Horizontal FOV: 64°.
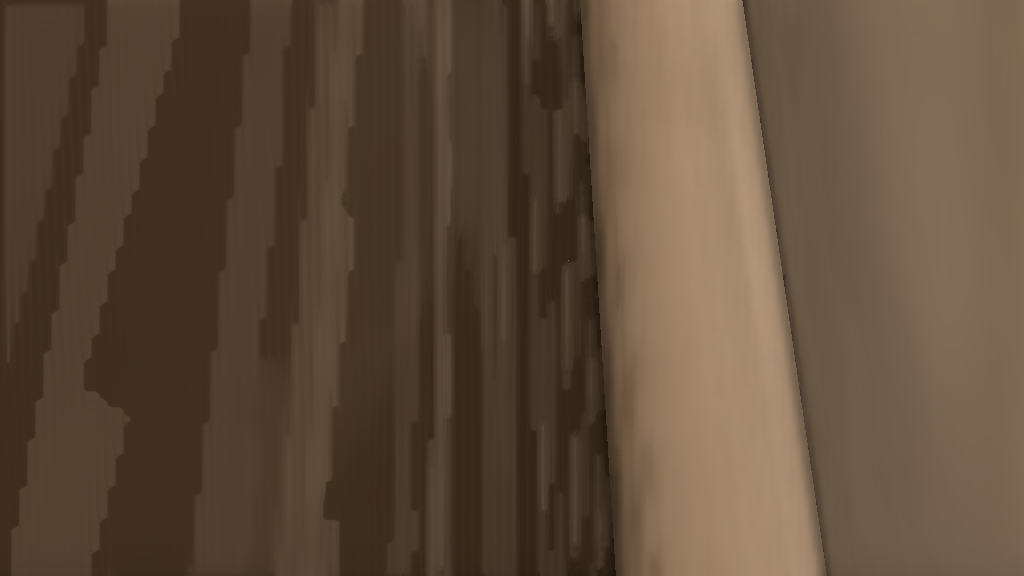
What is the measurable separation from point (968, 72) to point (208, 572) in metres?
0.132

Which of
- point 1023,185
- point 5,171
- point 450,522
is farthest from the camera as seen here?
point 450,522

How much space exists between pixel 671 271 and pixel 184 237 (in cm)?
38.7

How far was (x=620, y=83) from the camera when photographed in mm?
503

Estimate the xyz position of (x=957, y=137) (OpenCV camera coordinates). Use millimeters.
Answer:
(77, -26, 140)

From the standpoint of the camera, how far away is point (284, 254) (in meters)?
0.110

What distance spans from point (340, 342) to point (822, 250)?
223mm

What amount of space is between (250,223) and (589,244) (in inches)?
13.80

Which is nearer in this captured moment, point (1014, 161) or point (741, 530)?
point (1014, 161)

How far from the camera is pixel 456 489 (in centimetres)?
17.3

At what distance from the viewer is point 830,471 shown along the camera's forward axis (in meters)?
0.337

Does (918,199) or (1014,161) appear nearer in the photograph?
(1014,161)

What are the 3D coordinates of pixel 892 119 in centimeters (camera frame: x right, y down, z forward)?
(8.5, -3.8, 18.1)

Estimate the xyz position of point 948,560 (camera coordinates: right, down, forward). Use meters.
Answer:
(0.093, 0.058, 0.174)

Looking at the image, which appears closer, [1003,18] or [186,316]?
[186,316]

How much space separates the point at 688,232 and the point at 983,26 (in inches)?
13.30

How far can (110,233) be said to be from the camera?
0.255ft

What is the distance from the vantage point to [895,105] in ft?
0.583

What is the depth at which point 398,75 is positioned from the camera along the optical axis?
0.538 ft

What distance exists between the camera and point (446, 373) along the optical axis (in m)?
0.174

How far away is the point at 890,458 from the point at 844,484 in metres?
0.091

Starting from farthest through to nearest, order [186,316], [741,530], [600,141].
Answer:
[600,141], [741,530], [186,316]

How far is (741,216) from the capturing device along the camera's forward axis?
1.495 ft
